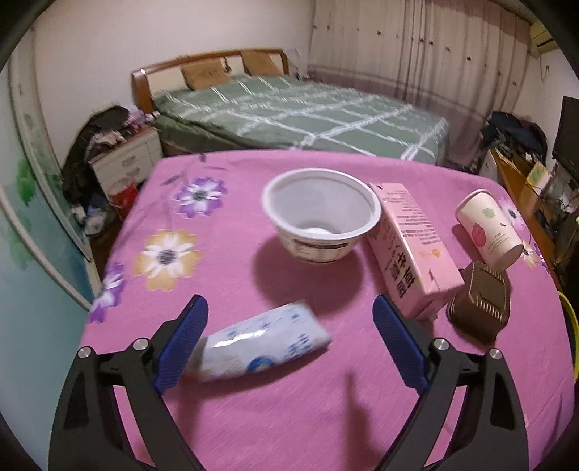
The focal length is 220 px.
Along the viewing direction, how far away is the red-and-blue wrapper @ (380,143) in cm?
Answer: I don't see a red-and-blue wrapper.
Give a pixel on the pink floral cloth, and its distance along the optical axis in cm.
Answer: (253,417), 10.7 cm
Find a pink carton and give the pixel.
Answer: (413,250)
